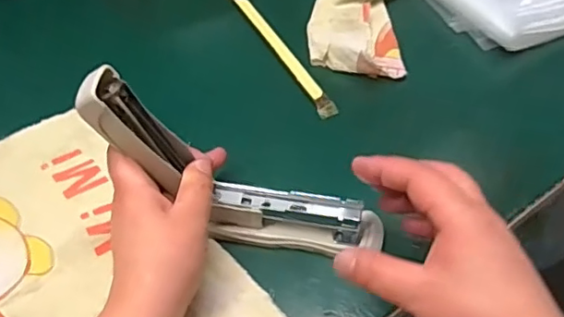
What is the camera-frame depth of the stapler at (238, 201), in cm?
36.9
